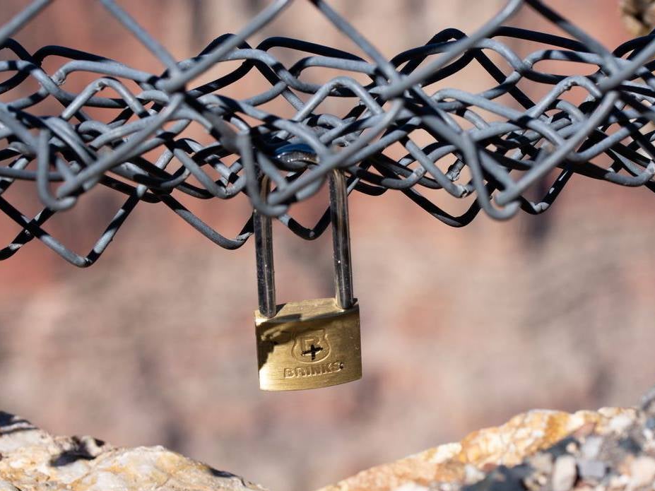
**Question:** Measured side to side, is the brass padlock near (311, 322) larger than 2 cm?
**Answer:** yes

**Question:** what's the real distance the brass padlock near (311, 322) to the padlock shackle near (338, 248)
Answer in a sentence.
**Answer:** The Euclidean distance from the brass padlock near (311, 322) to the padlock shackle near (338, 248) measures 3.6 cm.

